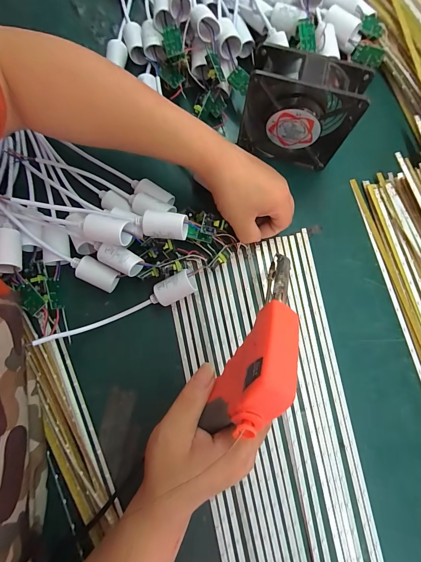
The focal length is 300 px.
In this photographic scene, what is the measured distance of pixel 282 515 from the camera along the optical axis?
31.3 centimetres

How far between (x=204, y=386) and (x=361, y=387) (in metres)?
0.214

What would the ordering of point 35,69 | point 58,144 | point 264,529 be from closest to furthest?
point 35,69 → point 264,529 → point 58,144

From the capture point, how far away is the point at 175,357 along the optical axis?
34.3 centimetres

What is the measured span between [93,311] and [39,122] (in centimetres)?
20.9

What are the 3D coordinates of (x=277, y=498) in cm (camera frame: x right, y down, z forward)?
(7.1, 23.1, 31.6)

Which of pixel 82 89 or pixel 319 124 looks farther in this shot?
pixel 319 124

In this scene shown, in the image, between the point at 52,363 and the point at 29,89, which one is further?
the point at 52,363

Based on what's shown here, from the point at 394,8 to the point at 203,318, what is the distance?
19.79 inches

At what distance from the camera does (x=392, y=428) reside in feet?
1.087

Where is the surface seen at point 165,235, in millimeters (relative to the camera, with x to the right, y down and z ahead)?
(-46, -46, 306)

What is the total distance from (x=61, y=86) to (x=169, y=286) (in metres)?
0.216

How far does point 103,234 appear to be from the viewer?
308 mm

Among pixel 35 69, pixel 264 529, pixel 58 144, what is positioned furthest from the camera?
pixel 58 144

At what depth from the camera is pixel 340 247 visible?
377 mm

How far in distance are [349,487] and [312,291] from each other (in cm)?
21.6

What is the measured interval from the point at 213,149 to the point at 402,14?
380 millimetres

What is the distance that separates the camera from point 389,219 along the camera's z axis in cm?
37.8

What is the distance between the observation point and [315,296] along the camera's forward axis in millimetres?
364

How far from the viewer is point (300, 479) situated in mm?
318

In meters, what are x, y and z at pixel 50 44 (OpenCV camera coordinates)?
(-0.146, -0.215, 0.271)

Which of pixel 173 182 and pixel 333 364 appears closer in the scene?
pixel 333 364

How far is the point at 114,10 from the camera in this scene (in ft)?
1.451
